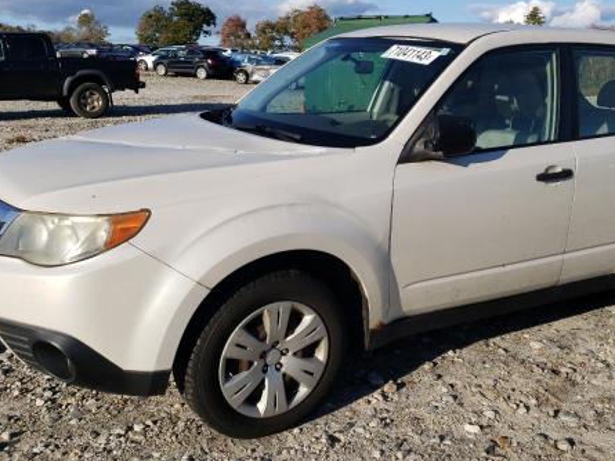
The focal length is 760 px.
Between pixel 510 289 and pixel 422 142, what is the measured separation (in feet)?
3.34

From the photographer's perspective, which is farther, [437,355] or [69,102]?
[69,102]

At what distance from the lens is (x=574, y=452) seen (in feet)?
10.8

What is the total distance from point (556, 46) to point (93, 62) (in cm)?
1348

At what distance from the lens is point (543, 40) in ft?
13.5

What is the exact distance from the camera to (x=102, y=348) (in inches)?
115

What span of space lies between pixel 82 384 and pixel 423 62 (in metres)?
2.23

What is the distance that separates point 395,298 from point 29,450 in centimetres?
171

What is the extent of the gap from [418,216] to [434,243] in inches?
7.2

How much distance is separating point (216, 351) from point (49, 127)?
12.2m

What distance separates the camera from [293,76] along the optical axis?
14.7ft

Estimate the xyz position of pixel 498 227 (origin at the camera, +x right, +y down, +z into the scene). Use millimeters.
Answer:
(958, -17, 3757)

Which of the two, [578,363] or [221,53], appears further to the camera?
[221,53]

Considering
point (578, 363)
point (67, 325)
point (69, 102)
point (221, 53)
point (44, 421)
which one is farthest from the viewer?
point (221, 53)

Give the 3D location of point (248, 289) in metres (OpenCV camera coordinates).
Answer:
(-0.24, 0.24, 3.09)

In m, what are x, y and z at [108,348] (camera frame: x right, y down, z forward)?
(-0.75, 0.45, 2.92)

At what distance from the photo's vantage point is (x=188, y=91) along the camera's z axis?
26044mm

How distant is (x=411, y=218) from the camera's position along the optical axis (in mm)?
3463

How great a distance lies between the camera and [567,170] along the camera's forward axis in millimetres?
3959

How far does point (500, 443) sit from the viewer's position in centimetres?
335

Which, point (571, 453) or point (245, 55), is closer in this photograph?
point (571, 453)

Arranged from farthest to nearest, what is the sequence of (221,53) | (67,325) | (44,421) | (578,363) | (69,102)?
(221,53) → (69,102) → (578,363) → (44,421) → (67,325)

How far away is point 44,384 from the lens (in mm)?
3800
